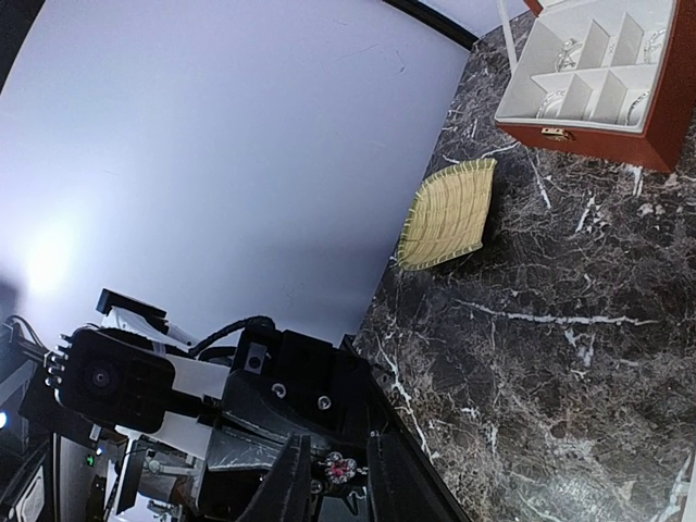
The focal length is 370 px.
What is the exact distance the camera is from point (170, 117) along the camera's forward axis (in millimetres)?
629

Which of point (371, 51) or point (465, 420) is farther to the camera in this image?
point (371, 51)

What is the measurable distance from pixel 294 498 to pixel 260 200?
668 mm

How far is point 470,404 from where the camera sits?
0.371 metres

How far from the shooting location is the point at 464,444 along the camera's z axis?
1.146ft

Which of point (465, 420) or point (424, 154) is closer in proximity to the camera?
point (465, 420)

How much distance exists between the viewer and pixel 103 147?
606mm

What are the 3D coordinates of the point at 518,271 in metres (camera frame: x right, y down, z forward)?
(0.198, 0.010, 0.378)

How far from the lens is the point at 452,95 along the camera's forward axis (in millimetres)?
743

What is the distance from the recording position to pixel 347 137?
71.1cm

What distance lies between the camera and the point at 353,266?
2.481 feet

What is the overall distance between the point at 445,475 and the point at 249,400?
12.66 inches

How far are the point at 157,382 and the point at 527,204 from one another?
0.411m

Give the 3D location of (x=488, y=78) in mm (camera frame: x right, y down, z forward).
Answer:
(270, -327, 574)

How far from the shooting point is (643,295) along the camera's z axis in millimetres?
224

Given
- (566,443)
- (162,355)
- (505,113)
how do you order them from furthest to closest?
(505,113) → (566,443) → (162,355)

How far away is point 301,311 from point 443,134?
45.3cm

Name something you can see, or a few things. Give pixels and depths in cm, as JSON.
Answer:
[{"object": "red stone", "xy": [339, 469], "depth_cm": 9.3}]
